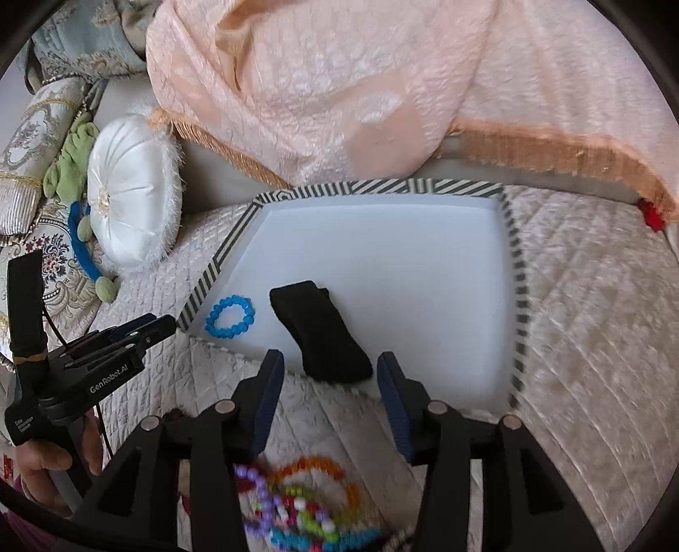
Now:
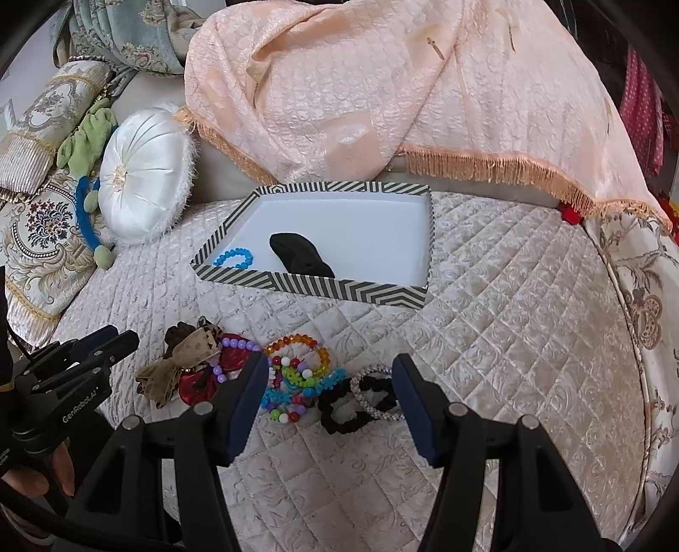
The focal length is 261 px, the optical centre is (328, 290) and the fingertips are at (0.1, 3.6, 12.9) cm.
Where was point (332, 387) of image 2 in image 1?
[360, 547]
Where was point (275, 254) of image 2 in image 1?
[279, 321]
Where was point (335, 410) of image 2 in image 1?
out of view
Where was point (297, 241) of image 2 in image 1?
[308, 313]
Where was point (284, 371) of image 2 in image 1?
[298, 515]
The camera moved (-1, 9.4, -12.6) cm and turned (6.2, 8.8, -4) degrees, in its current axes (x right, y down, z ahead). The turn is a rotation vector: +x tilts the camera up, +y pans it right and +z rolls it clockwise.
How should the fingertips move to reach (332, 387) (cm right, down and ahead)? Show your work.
In image 1: (360, 547)
Lens distortion: too large to triangulate
Depth by eye ~ 21.5 cm
Right of the camera ~ 0.4 cm
Down from the camera ~ 8.4 cm
Offset = (right, down, depth) - fingertips = (0.4, 8.4, 21.5) - (0.1, 3.6, 12.9) = (0.3, 4.8, 8.6) cm
Between the fingers? no
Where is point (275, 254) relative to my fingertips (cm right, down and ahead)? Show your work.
In image 1: (279, 321)
Lens distortion: small
Without the rotation = (279, 321) rotated by (-6.2, -8.8, 4) degrees = (231, 347)
Disparity in y = 347 - 254 = 93 px
Pixels from centre = 347 - 290 = 57 px
Depth = (focal length * move down - pixels from centre * move ahead) / disparity = (261 * 9.4 - 57 * (-12.6)) / 93 = (2453.4 - (-718.2)) / 93 = 3171.6 / 93 = 34.1 cm
Right of the camera ~ -7.1 cm
Down from the camera ~ -4.8 cm
Offset = (right, down, depth) - fingertips = (-7.1, -4.8, 34.1) - (0.1, 3.6, 12.9) = (-7.2, -8.4, 21.2) cm
Between the fingers? no
